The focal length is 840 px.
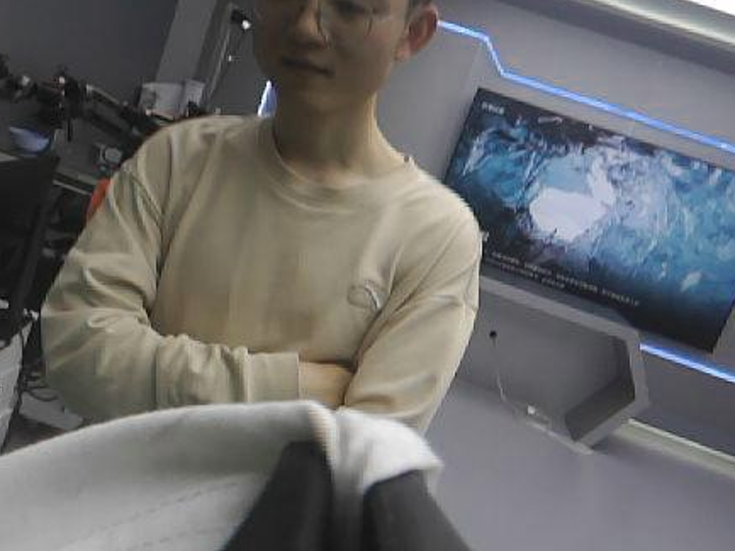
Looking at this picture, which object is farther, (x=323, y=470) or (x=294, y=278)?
(x=294, y=278)

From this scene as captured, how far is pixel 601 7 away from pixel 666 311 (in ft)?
4.65

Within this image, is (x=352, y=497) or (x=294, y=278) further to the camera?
(x=294, y=278)

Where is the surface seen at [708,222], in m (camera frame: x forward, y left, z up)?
(3.926, -1.556, 0.240)

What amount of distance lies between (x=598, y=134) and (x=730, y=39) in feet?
2.18

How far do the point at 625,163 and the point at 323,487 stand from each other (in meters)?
4.04

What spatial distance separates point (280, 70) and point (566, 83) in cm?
331.1

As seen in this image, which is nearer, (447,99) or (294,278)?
(294,278)

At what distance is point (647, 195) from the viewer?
393.0 centimetres

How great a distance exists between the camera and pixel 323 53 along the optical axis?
34.26 inches

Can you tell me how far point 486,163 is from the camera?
3.97 metres

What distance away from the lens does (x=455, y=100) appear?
398.5 cm

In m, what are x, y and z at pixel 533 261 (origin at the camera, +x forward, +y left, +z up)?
(4.000, -0.784, 0.064)

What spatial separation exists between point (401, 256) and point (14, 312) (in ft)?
5.03

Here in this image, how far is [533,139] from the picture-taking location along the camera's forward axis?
3.96 m

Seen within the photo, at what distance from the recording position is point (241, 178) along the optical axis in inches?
39.73

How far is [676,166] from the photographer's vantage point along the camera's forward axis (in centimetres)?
391.9

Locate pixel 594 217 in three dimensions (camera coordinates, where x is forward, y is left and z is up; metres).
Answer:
(3.951, -1.054, 0.268)

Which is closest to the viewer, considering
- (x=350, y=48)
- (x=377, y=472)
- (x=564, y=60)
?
(x=377, y=472)

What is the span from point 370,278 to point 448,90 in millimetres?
3143

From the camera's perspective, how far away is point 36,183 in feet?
7.31

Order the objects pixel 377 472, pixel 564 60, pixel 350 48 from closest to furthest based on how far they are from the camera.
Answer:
pixel 377 472 → pixel 350 48 → pixel 564 60

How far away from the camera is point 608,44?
12.978 ft
